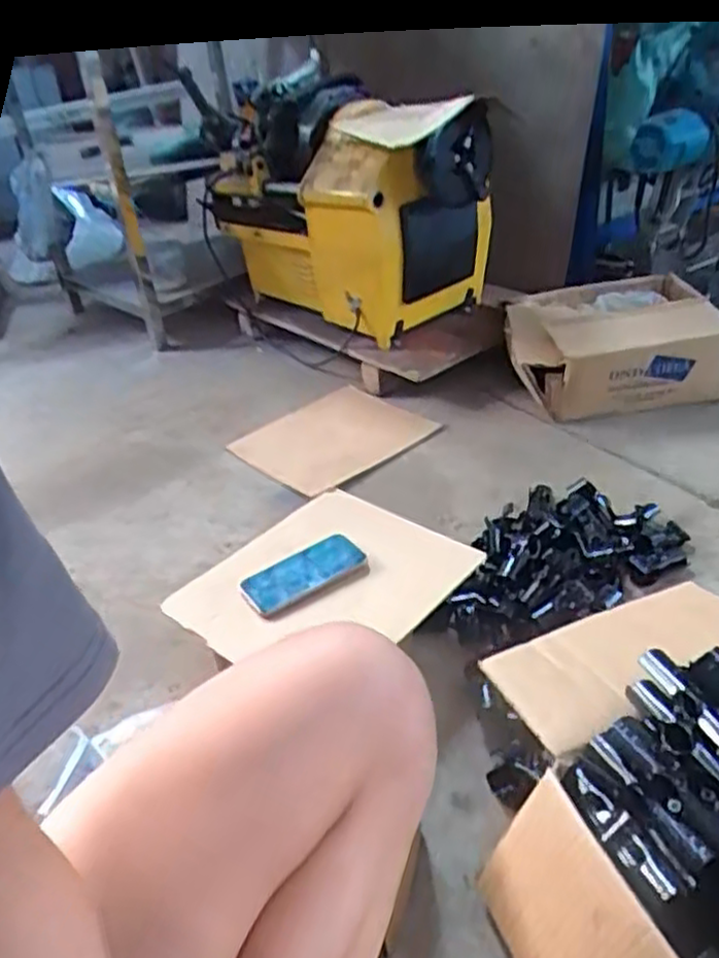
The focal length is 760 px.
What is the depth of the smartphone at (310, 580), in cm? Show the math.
Opposite edges: (247, 602), (358, 546)
Actual size across the line of sight ≈ 14.8 cm
Apparent size = √((358 − 247)² + (602 − 546)²) = 124 px
Distance = focal length × actual size / apparent size = 760 × 14.8 / 124 = 90.7 cm
